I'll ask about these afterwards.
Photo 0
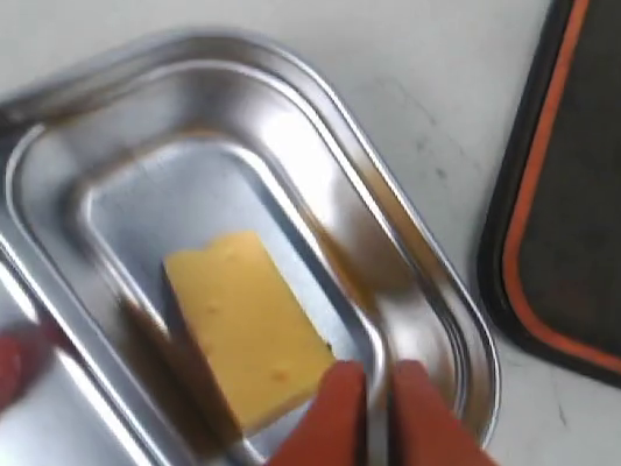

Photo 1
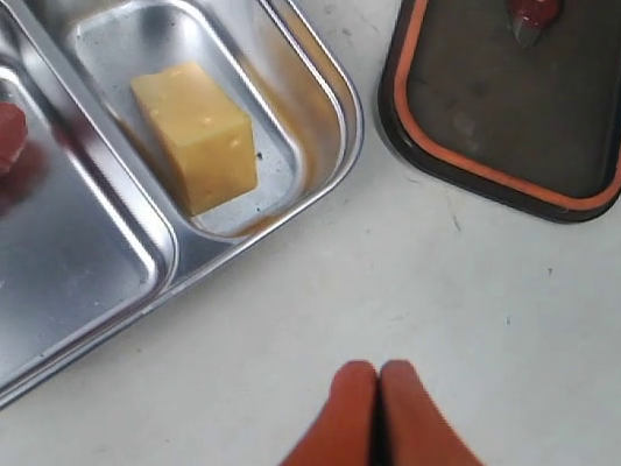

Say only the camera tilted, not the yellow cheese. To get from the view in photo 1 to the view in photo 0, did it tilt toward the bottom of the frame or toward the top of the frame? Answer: toward the top of the frame
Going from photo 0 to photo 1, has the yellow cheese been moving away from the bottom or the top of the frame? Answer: the bottom
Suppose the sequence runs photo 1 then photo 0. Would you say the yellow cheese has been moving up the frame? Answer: no
